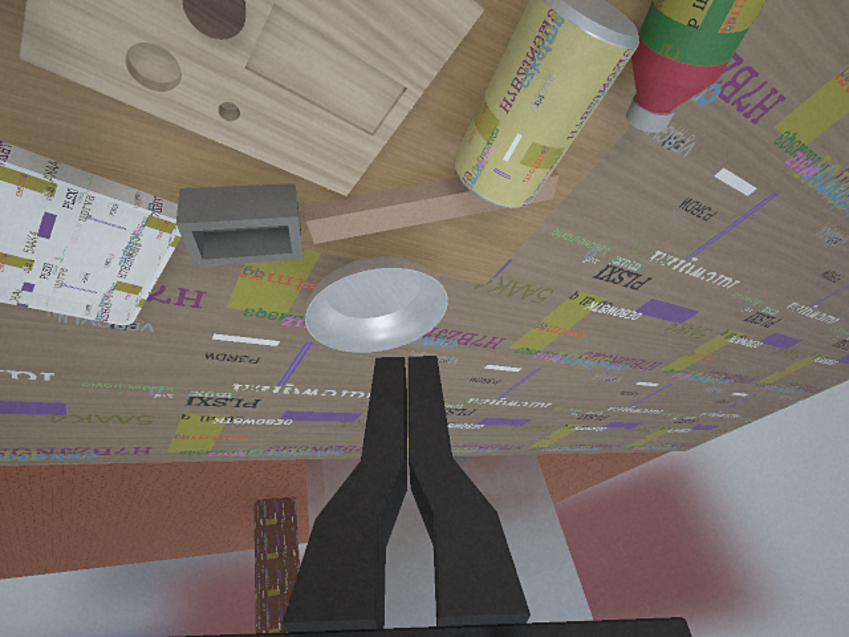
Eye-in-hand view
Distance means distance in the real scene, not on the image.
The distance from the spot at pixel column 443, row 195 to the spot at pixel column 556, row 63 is 0.136 m.
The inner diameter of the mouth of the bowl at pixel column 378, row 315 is 0.136 m.
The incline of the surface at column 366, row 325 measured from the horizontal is 38°.
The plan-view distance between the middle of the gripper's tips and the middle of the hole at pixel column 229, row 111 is 0.083 m.
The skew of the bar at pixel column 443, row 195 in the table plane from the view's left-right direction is 2°.
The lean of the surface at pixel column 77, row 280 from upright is 90°.
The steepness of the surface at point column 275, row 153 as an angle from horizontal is 0°.
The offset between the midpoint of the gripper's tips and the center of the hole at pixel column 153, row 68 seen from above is 0.098 m.
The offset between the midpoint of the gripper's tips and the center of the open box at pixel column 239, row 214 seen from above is 0.166 m.
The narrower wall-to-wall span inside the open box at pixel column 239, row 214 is 0.029 m.
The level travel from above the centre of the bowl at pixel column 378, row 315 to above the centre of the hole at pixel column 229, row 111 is 0.225 m.
